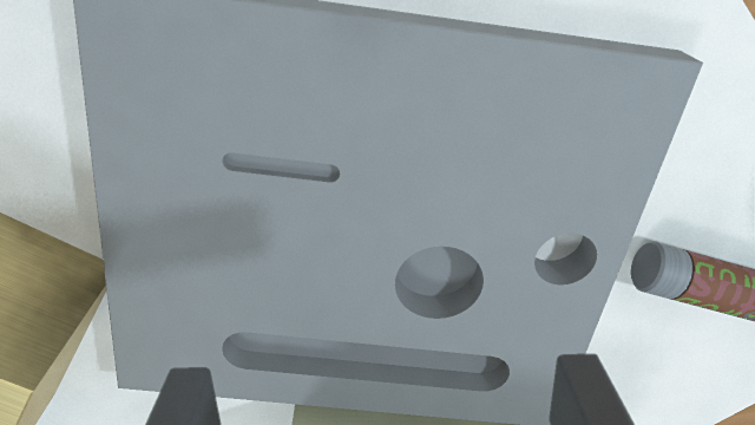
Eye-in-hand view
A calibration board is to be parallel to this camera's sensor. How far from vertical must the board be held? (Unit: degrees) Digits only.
61
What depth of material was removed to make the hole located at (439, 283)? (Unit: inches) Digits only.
0.5
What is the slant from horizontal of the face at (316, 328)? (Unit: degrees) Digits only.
0
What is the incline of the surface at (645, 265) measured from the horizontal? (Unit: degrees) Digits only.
90
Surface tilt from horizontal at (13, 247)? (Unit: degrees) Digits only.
90
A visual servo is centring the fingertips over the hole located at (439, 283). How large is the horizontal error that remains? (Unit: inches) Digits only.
1.7
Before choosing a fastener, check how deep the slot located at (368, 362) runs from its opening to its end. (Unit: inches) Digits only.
0.4
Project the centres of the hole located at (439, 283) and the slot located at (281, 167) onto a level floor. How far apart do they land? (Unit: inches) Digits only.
2.7
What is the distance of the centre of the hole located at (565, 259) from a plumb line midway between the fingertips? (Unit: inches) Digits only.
2.8
